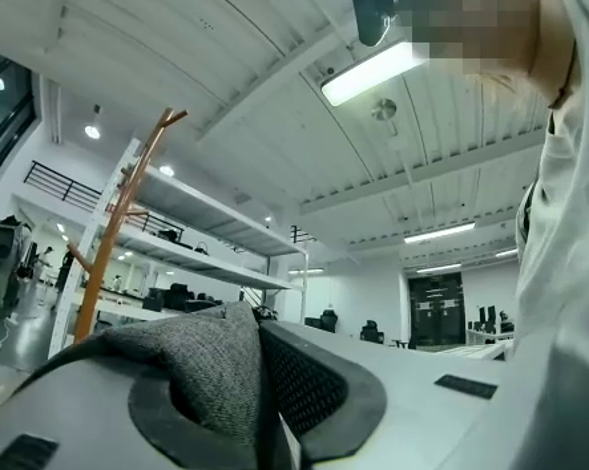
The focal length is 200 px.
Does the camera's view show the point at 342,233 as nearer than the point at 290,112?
No

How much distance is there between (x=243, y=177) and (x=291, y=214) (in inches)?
38.05

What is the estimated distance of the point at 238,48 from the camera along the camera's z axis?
115.5 centimetres

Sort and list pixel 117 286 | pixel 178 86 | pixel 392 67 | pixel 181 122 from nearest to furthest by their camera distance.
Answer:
pixel 392 67, pixel 178 86, pixel 181 122, pixel 117 286

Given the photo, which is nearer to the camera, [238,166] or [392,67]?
[392,67]

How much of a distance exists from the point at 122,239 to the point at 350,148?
234.9 cm

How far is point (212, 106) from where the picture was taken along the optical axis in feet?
5.348

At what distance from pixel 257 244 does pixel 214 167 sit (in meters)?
1.188

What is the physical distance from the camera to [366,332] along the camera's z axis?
418.0 cm

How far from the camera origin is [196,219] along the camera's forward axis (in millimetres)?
1650

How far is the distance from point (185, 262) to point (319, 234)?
2.811 metres

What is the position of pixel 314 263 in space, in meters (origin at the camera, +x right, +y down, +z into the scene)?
(0.599, 0.846, 6.017)

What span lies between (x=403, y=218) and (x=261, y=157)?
109.76 inches

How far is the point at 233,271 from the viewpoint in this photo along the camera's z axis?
1.453m

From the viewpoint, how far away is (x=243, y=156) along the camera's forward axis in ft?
7.552

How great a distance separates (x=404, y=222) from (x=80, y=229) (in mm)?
8392

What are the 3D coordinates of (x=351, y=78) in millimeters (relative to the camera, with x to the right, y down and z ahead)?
(429, -1029, 1150)

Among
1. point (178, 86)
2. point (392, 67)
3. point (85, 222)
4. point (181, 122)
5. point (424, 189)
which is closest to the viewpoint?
point (392, 67)

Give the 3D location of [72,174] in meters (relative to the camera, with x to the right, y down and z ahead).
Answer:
(-6.373, -1.771, 3.496)

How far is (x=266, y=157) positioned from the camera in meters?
2.332

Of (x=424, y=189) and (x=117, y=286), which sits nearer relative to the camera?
(x=117, y=286)

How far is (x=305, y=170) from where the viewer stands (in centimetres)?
256.5

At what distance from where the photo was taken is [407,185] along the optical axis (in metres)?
2.435
